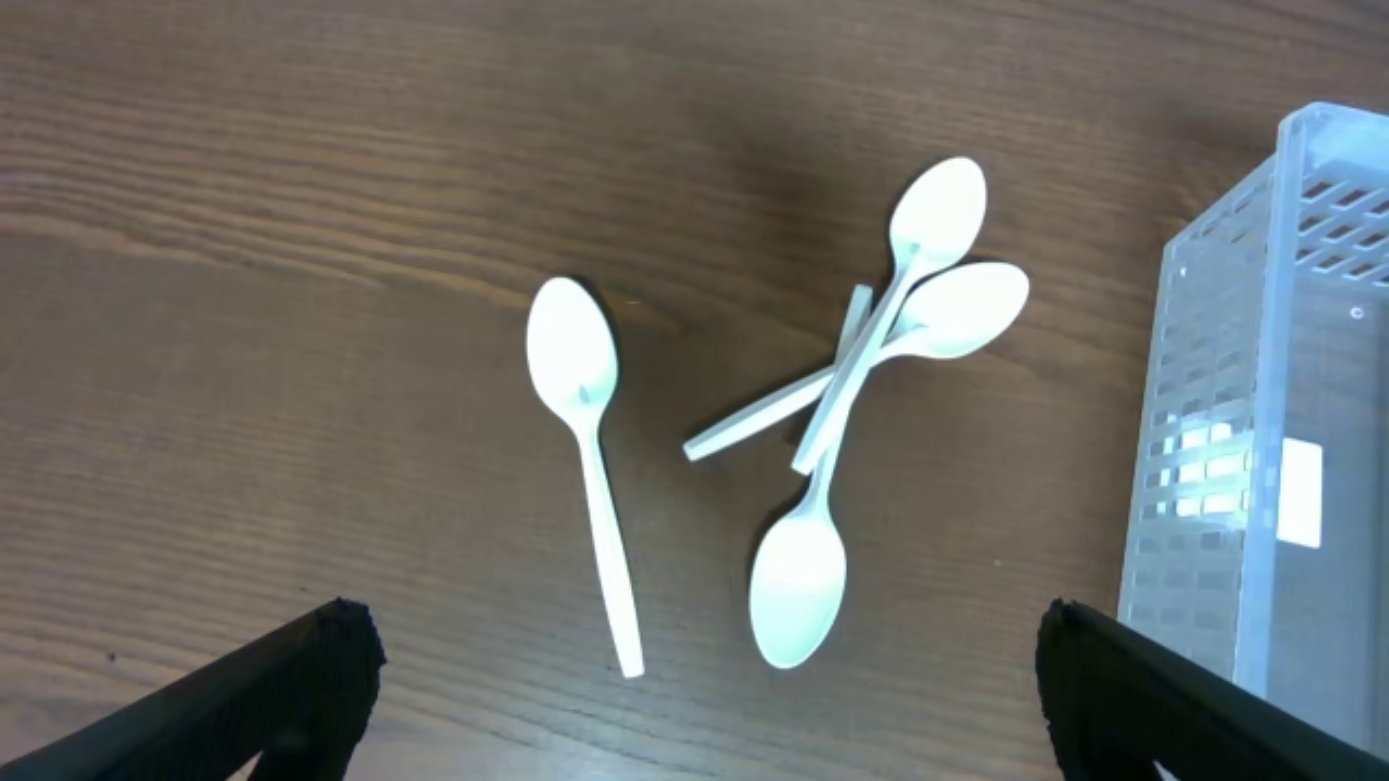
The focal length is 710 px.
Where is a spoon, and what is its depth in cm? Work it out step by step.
Location: (571, 350)
Endpoints: (559, 277), (625, 676)
Apparent size = √((625 − 559)² + (676 − 277)²) = 404 px
Actual size ≈ 16.9 cm
Distance from the camera = focal length × actual size ÷ apparent size = 710 × 16.9 ÷ 404 = 29.7 cm
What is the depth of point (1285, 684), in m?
0.282
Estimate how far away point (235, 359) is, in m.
0.312
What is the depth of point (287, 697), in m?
0.077
